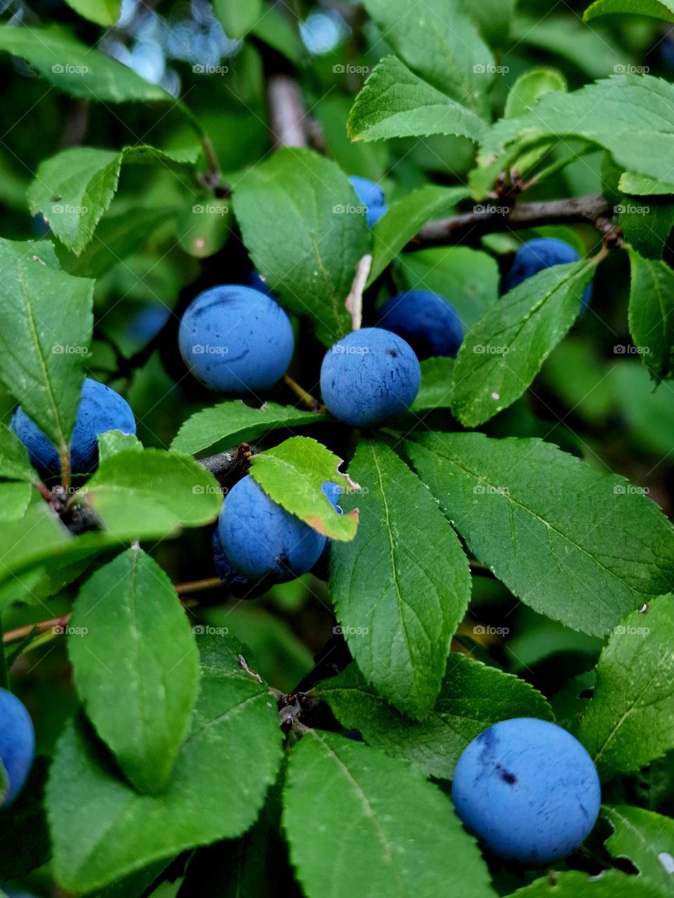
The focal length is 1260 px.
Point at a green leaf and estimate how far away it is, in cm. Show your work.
Location: (397, 583)
Opposite edges: (381, 443), (411, 715)
Size in the image = √((411 − 381)² + (715 − 443)²) = 274 px
Actual size ≈ 2.6 cm
Depth = focal length × actual size ÷ size in the image = 1260 × 2.6 ÷ 274 = 12.0 cm
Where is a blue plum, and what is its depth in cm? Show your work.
Location: (528, 791)
Opposite edges: (472, 743), (583, 838)
Size in the image = √((583 − 472)² + (838 − 743)²) = 146 px
Actual size ≈ 1.3 cm
Depth = focal length × actual size ÷ size in the image = 1260 × 1.3 ÷ 146 = 11.2 cm
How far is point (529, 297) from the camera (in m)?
0.14
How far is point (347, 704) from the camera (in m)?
0.12
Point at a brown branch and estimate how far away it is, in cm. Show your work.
Location: (517, 219)
Opposite edges: (408, 244), (611, 208)
Size in the image = √((611 − 408)² + (244 − 208)²) = 206 px
Actual size ≈ 2.5 cm
Depth = focal length × actual size ÷ size in the image = 1260 × 2.5 ÷ 206 = 15.3 cm
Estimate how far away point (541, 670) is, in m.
0.15
